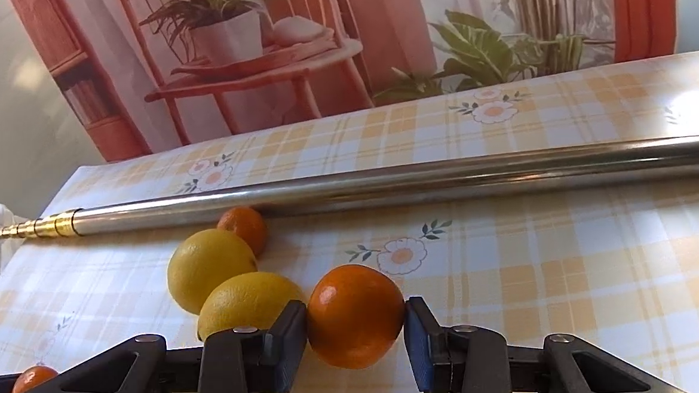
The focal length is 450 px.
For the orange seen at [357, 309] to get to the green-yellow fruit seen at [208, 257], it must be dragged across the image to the left.
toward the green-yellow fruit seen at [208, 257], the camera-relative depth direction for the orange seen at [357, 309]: farther
